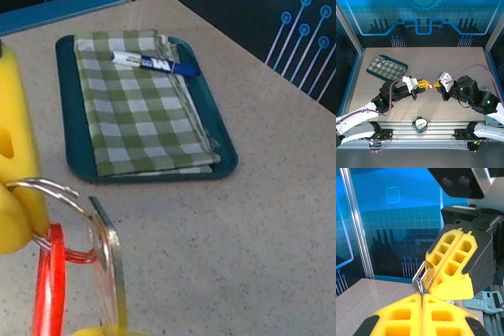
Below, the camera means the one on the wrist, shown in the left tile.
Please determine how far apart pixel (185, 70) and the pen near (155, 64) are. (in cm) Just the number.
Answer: 4.5
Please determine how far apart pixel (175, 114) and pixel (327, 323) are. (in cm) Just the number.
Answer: 32.9
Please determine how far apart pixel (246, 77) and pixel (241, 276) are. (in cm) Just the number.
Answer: 37.2
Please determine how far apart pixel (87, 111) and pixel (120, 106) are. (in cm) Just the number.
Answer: 5.1
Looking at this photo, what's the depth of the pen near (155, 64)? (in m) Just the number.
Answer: 0.726
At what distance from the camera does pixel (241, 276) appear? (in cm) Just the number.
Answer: 52.0
